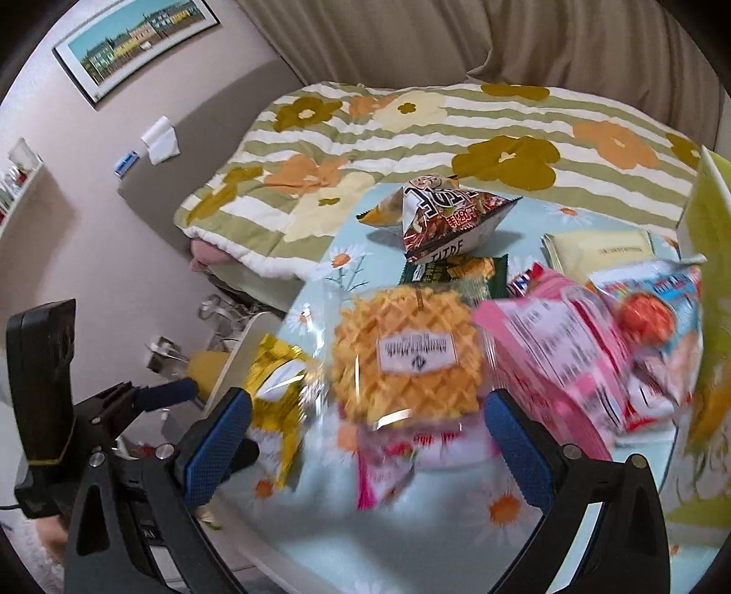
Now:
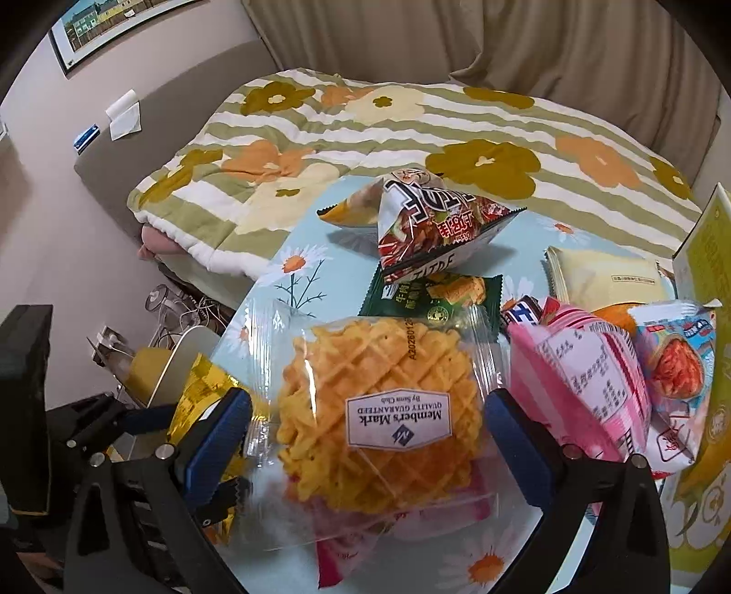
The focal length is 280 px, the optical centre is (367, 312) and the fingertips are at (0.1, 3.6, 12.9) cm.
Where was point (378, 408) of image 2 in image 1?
[399, 344]
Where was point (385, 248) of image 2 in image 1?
[408, 239]
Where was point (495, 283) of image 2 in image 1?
[502, 261]
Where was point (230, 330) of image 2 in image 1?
[290, 316]
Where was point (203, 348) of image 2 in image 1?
[269, 330]
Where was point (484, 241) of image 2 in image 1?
[489, 227]
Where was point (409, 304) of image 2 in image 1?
[433, 283]
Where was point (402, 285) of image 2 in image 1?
[427, 269]
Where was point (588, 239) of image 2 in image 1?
[593, 219]
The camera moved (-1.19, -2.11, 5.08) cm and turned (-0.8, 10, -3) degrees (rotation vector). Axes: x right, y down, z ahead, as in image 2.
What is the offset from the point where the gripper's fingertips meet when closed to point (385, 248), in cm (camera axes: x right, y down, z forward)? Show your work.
Same point in image 1: (408, 239)
Lens distortion: too large to triangulate
Depth ≈ 15.6 cm
Right of the camera = (x - centre x) * depth / focal length = (385 - 367) * 15.6 / 280 = 1.0 cm
Down from the camera = (y - centre y) * depth / focal length = (248 - 312) * 15.6 / 280 = -3.6 cm
Offset = (right, down, depth) - fingertips = (1.0, -3.6, 15.6) - (0.1, 3.6, 12.9) = (0.9, -7.2, 2.7) cm
Between the fingers? no
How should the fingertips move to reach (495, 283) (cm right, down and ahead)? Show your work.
Same point in image 1: (502, 261)
Lens distortion: too large to triangulate
Depth ≈ 18.5 cm
Right of the camera ≈ 9.2 cm
Down from the camera ≈ -2.0 cm
Offset = (right, down, depth) - fingertips = (9.2, -2.0, 18.5) - (0.1, 3.6, 12.9) = (9.1, -5.6, 5.6) cm
Between the fingers? no
